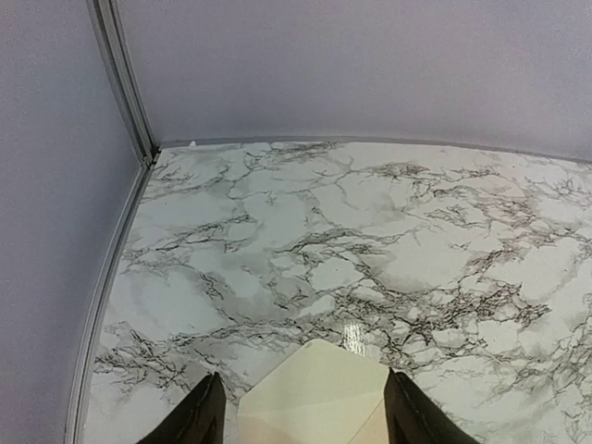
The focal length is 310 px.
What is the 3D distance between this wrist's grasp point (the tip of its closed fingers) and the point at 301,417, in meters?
0.196

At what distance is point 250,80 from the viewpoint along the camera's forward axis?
441 mm

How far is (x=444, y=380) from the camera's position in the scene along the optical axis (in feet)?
0.874

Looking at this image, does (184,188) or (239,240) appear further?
(184,188)

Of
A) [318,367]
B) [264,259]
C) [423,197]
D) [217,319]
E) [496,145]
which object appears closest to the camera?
[318,367]

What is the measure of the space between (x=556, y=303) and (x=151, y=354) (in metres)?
0.495

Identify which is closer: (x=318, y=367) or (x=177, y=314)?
(x=318, y=367)

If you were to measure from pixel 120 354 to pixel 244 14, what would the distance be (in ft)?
1.483

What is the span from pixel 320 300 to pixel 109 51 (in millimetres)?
465

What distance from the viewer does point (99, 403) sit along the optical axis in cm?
24.1

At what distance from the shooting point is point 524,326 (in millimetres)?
296

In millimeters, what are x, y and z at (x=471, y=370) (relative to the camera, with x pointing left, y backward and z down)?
(-177, -270, 148)

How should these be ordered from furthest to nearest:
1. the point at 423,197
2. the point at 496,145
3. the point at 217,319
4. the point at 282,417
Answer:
the point at 496,145, the point at 423,197, the point at 217,319, the point at 282,417

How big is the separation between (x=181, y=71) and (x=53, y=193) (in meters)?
0.264

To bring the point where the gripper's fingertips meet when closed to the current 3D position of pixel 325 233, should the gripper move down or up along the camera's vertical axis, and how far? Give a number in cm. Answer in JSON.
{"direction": "up", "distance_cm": 4.7}

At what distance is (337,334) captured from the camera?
0.987 ft

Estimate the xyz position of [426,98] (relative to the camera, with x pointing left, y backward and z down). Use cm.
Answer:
(-20.9, -46.4, -21.7)

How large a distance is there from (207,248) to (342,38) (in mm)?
344

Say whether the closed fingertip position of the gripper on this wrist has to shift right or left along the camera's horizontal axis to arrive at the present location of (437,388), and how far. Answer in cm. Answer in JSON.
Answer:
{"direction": "right", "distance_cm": 13.3}

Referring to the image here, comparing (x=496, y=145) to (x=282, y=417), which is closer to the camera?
(x=282, y=417)

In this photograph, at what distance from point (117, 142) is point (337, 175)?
357 mm

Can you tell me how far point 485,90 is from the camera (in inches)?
17.36

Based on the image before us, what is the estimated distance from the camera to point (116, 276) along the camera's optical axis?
0.336 m

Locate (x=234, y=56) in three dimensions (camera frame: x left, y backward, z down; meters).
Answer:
(0.100, -0.408, -0.254)

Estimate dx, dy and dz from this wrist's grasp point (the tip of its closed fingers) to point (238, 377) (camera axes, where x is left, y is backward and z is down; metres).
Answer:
(0.062, -0.179, 0.090)

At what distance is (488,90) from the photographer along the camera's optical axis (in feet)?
1.443

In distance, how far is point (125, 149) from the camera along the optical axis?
0.462 m
